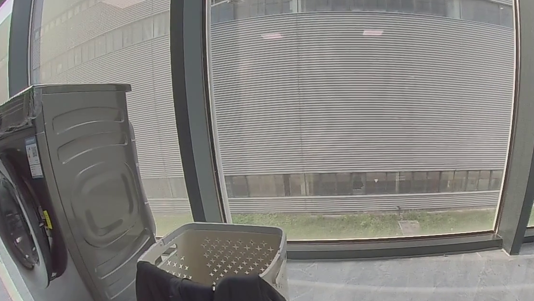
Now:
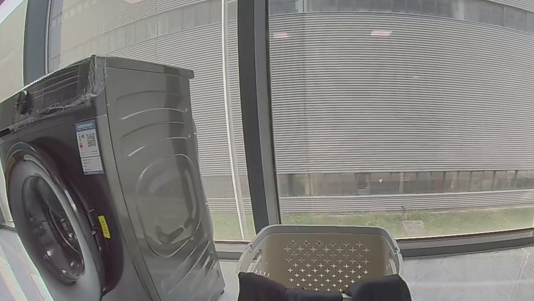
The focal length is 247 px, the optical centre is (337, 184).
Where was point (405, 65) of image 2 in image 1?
[335, 64]
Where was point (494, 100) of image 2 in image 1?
[437, 95]
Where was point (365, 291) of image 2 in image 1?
[227, 285]
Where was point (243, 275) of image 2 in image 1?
[140, 264]
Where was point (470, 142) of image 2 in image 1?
[411, 141]
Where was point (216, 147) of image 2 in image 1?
[165, 151]
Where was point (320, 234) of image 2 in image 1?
[229, 232]
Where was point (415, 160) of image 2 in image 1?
[350, 161]
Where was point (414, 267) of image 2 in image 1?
[349, 269]
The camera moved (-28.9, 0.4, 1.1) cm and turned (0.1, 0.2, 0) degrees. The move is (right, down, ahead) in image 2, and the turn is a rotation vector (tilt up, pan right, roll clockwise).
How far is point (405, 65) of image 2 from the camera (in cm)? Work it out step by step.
Same point in image 1: (335, 64)
Lens distortion: too large to triangulate
Depth ≈ 93.1 cm
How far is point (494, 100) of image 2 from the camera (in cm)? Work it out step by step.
Same point in image 1: (437, 95)
Lens distortion: too large to triangulate
Depth ≈ 97.6 cm
